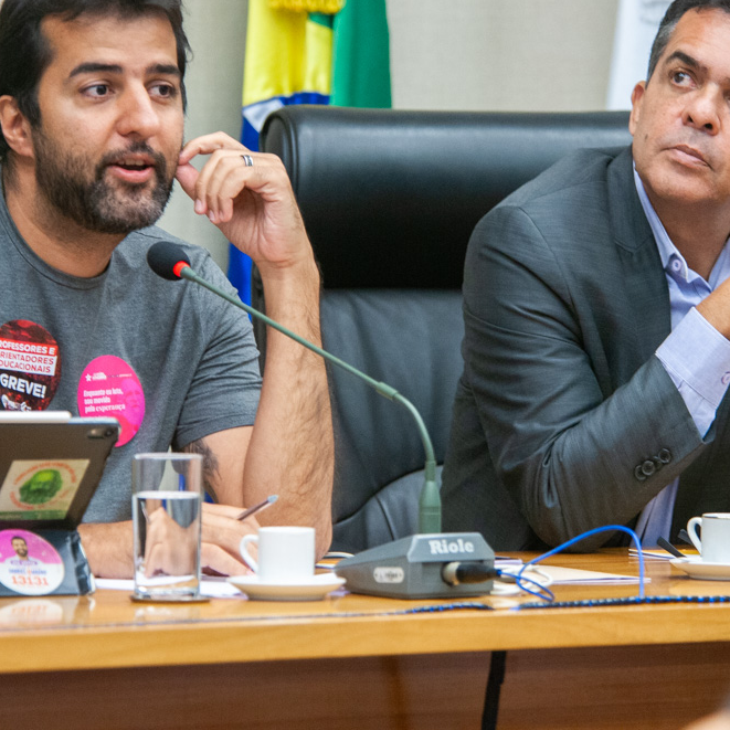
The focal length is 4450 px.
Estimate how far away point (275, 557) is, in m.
4.771
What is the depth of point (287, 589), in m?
4.738
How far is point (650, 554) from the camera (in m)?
5.212
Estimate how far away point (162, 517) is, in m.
4.751
